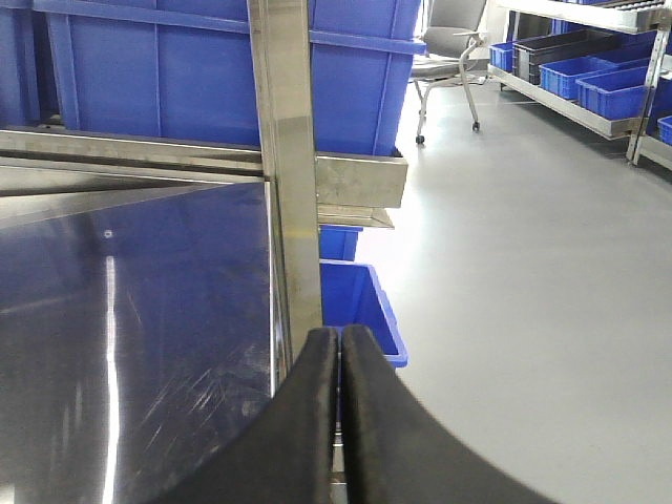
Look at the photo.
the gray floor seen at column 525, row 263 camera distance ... 1.98 m
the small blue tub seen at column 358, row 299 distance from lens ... 1.28 m
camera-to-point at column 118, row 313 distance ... 0.40 m
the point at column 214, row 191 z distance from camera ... 0.62 m
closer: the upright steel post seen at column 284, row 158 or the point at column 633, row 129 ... the upright steel post seen at column 284, row 158
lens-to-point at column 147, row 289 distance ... 0.43 m
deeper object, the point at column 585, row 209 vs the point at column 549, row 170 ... the point at column 549, row 170
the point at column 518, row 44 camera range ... 3.82 m
